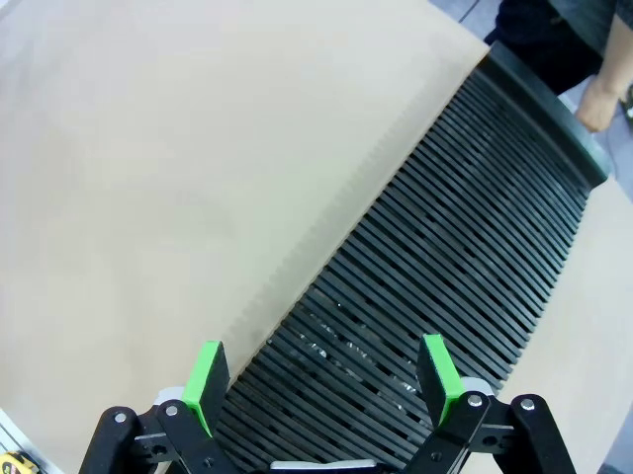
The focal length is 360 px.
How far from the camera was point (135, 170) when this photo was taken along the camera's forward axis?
0.827ft

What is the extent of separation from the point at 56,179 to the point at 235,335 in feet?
0.655

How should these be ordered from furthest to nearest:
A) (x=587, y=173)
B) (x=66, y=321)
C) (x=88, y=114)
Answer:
(x=587, y=173)
(x=88, y=114)
(x=66, y=321)

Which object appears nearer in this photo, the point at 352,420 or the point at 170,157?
the point at 352,420

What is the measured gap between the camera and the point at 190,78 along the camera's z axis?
0.889ft

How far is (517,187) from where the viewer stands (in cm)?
27.7

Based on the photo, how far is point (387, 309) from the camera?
243mm

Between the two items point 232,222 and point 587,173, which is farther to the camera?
point 587,173

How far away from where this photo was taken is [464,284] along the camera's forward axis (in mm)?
255

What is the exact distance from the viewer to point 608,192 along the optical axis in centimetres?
32.3

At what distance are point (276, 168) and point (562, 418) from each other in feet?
1.181

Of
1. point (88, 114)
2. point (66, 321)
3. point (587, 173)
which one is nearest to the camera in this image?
point (66, 321)

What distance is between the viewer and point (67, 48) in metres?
0.258

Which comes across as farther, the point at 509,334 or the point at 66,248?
the point at 509,334

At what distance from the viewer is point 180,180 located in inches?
10.09

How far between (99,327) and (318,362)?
16.5cm

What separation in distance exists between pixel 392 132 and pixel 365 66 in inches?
2.80

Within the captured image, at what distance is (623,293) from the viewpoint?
30.0 cm

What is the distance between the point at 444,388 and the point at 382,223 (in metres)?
0.158

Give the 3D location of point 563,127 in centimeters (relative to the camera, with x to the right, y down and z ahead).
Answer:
(23.6, -11.2, 27.3)

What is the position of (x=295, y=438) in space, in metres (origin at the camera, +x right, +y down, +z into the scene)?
(-0.015, 0.133, 0.219)

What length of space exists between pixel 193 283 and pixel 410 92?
0.817 ft

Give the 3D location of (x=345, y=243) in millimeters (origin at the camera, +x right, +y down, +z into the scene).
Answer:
(20, -1, 248)
